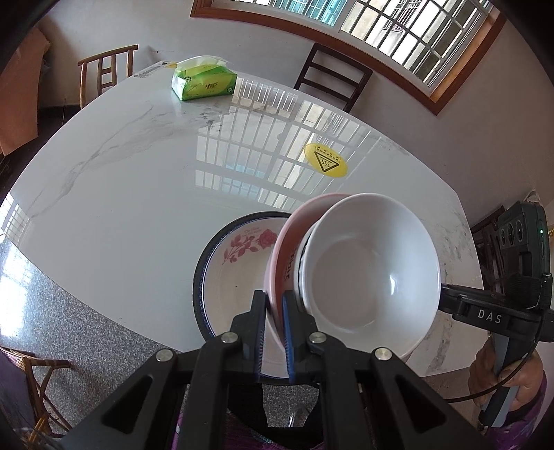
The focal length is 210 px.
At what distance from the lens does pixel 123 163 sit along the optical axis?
10.28 inches

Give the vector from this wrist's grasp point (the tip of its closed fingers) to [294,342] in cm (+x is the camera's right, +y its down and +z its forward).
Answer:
(0.9, 0.7, -5.2)

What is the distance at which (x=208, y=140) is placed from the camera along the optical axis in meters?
0.332

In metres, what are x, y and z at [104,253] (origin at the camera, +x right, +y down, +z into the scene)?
(-0.206, 0.018, 0.201)

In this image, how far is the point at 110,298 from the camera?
18.3cm

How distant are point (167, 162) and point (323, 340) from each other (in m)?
0.320

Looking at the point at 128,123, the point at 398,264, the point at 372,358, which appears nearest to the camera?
the point at 372,358

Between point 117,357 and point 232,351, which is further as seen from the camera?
point 117,357

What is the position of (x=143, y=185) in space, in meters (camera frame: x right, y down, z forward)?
(-0.185, -0.077, 0.257)

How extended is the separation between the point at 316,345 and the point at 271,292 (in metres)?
0.050

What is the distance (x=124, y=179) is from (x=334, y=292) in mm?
312

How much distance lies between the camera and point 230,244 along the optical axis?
208mm

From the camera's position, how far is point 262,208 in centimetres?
29.8

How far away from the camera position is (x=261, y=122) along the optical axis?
0.399 m

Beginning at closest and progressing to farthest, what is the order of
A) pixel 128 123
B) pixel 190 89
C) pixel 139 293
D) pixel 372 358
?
pixel 372 358 → pixel 139 293 → pixel 128 123 → pixel 190 89

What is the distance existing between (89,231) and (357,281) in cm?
31.5

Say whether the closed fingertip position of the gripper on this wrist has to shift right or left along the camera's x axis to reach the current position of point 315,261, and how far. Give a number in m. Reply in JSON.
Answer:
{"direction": "right", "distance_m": 0.031}

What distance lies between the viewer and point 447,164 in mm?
1106

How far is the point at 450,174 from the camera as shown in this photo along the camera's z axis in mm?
1164

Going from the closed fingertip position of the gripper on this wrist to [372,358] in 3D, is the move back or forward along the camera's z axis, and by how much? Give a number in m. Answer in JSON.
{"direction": "back", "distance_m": 0.066}

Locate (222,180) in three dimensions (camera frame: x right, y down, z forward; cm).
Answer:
(-7.4, -8.7, 30.0)

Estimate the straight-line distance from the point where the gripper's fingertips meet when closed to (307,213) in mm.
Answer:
60

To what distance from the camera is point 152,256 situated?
0.728ft

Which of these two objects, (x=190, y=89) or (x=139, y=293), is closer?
(x=139, y=293)

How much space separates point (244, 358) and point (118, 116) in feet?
1.615

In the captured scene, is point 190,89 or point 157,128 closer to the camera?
point 157,128

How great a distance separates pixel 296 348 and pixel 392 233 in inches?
4.94
